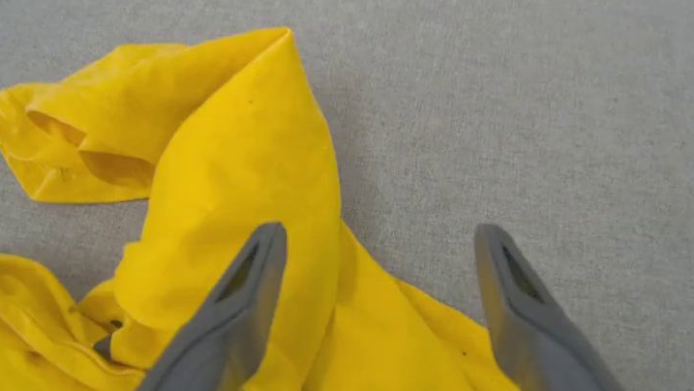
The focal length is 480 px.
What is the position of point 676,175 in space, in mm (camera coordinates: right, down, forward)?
(174, -10, 238)

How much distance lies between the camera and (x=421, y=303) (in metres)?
0.200

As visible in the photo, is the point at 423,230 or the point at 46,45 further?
the point at 46,45

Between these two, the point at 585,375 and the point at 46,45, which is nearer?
the point at 585,375

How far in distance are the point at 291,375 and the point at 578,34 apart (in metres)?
0.257

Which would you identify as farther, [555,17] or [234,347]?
[555,17]

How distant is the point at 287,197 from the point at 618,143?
18.2 cm

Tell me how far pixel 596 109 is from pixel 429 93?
0.312ft

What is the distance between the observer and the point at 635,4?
0.969 feet

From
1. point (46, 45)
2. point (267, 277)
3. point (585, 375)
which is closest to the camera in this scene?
point (585, 375)

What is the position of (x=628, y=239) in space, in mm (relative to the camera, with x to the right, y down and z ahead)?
(137, 22, 222)

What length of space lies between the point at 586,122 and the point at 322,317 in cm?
17.8

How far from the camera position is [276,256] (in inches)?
4.02

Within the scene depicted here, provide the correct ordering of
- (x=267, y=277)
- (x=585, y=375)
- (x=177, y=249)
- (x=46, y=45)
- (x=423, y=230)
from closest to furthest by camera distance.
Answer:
(x=585, y=375), (x=267, y=277), (x=177, y=249), (x=423, y=230), (x=46, y=45)

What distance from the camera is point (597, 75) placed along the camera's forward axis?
0.268 m

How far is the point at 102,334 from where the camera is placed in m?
0.193

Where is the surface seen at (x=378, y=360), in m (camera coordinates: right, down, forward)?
(0.012, 0.063, 0.183)

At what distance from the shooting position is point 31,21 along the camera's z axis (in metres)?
0.293

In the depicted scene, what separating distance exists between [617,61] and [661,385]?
182 mm

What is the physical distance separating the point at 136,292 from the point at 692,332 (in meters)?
0.230

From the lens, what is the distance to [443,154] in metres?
0.244

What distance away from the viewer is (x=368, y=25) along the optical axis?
286 millimetres

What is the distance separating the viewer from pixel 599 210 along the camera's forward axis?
0.752ft
